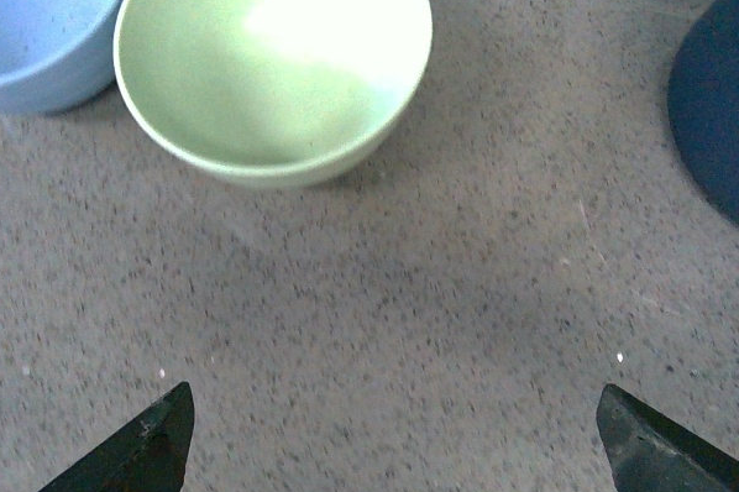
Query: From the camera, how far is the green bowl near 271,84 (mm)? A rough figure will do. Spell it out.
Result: Two hundred sixty-two millimetres.
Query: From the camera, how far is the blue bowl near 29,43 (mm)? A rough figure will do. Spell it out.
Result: Two hundred seventy-seven millimetres.
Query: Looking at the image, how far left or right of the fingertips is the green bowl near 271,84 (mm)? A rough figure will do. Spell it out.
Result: Forty-eight millimetres left.
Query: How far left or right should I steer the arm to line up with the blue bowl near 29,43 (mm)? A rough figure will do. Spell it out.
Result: One hundred eighty-eight millimetres left.
